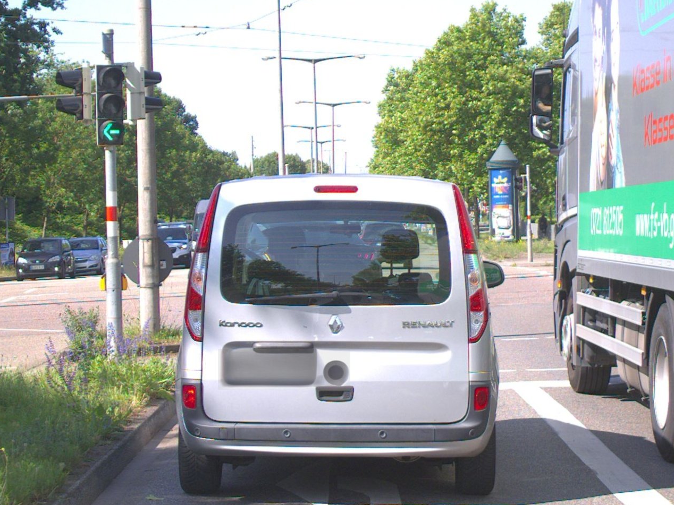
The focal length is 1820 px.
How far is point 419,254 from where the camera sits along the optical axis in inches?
435

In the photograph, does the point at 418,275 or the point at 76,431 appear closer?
the point at 418,275

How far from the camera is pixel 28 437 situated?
1077cm

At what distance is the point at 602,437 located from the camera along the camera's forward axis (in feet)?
42.5

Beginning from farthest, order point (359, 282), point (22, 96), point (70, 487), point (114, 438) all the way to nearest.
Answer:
point (22, 96)
point (114, 438)
point (359, 282)
point (70, 487)

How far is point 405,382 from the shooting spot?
30.4ft

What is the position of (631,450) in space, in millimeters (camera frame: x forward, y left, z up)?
(12178, -1968, -1312)

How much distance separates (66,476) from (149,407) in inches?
151

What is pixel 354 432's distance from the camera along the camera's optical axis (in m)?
9.26

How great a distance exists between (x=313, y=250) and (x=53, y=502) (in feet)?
9.31

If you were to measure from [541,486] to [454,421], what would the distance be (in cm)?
156

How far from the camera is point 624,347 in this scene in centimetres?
1396

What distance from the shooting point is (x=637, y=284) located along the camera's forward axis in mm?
13375

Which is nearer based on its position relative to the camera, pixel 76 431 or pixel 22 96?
pixel 76 431

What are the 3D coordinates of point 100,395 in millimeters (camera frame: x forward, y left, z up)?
(12551, 1629, -981)

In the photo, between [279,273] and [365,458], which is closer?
[365,458]

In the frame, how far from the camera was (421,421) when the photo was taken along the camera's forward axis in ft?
30.4

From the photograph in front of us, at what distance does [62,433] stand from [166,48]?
10886mm

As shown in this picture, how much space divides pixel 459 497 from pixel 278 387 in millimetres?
1236

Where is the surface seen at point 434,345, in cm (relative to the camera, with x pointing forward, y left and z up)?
(931, -49, -48)

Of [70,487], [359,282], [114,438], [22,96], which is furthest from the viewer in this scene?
[22,96]

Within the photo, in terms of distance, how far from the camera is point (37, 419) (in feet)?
38.1

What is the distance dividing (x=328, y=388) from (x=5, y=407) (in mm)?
3359
